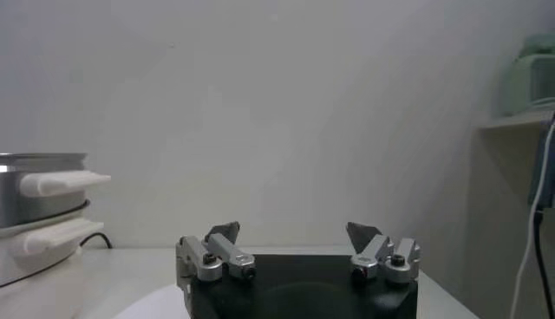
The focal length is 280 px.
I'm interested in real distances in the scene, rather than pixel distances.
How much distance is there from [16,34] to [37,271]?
62.8 centimetres

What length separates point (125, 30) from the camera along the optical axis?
25.24 inches

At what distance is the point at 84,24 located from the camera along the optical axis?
2.105ft

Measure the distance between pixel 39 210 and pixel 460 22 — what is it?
840 millimetres

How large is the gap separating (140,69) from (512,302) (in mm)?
1051

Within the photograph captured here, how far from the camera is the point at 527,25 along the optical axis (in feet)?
2.132

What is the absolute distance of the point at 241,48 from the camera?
0.641 metres

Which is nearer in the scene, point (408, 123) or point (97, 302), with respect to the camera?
point (97, 302)

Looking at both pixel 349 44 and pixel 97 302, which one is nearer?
pixel 97 302

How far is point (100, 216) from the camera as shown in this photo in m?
0.657

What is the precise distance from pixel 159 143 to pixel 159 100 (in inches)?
3.90

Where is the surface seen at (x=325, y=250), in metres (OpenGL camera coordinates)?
(0.100, -0.199, -0.632)

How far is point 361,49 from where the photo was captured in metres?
0.644

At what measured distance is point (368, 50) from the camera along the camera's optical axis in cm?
64.5

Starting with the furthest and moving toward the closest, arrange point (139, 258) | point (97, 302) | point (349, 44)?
point (349, 44) → point (139, 258) → point (97, 302)

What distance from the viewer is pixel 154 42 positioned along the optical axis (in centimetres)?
64.2

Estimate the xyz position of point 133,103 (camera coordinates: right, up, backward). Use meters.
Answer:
(-0.339, 0.131, -0.648)

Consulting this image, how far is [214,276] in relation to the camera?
140 millimetres

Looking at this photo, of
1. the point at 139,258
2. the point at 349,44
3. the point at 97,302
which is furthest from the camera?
the point at 349,44

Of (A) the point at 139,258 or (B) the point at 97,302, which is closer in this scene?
(B) the point at 97,302

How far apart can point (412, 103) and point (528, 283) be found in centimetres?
50.6

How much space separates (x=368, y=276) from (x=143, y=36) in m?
0.701

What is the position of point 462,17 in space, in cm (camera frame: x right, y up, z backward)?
(41.7, 32.7, -64.4)
